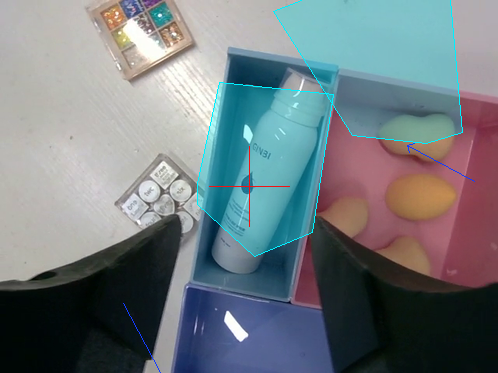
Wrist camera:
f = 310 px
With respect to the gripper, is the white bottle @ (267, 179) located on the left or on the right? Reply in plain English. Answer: Relative to the gripper, the white bottle @ (267, 179) is on the right.
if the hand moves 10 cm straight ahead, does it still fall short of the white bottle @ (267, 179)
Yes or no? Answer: No
